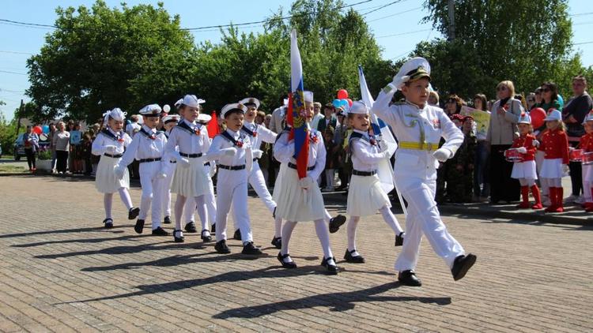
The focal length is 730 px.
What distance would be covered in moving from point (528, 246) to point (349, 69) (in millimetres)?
21363

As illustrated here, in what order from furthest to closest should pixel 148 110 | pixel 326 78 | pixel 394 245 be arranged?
pixel 326 78 → pixel 148 110 → pixel 394 245

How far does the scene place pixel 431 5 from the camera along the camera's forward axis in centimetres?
4812

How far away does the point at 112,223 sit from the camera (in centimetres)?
1234

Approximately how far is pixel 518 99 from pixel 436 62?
638 inches

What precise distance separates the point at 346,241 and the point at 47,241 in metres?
4.31

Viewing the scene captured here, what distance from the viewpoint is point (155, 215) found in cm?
1139

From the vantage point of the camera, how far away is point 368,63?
109ft

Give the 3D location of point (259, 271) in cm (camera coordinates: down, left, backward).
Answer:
(116, 41, -802)

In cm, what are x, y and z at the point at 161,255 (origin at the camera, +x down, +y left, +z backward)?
(114, 172, -930)

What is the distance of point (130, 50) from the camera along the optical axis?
2322 inches

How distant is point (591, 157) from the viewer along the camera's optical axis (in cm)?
1315

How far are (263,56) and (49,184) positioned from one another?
1126 centimetres

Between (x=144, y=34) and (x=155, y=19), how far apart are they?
17.2ft

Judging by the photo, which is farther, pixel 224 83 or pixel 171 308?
pixel 224 83

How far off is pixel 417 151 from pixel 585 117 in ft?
26.8

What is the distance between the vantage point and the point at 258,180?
10828 mm

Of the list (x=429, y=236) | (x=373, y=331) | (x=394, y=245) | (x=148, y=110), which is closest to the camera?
(x=373, y=331)

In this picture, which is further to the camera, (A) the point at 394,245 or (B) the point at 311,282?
(A) the point at 394,245

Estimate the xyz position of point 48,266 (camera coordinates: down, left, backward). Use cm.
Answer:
(117, 290, -850)

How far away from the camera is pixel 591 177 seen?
1324cm

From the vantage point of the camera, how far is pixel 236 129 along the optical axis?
31.0ft
